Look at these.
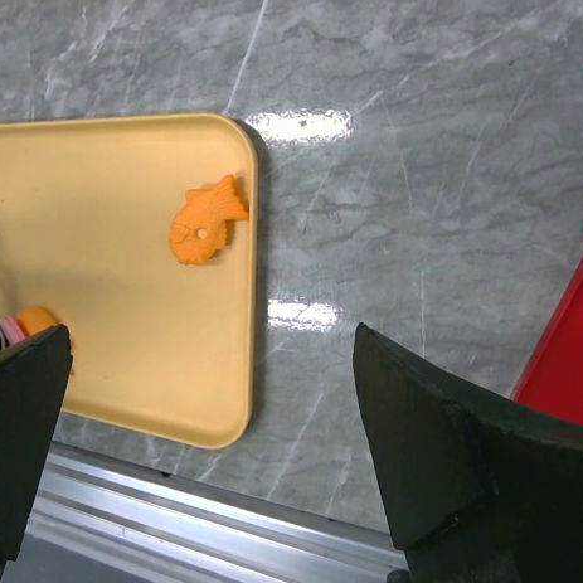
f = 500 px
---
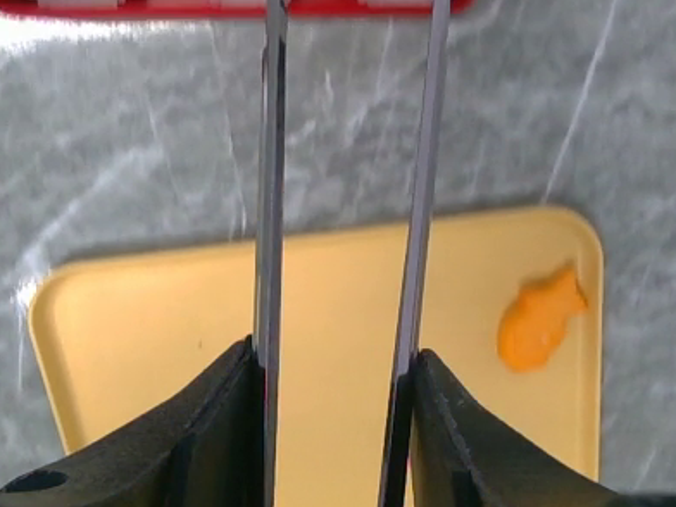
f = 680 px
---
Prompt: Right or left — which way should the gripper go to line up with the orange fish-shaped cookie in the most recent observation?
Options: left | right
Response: right

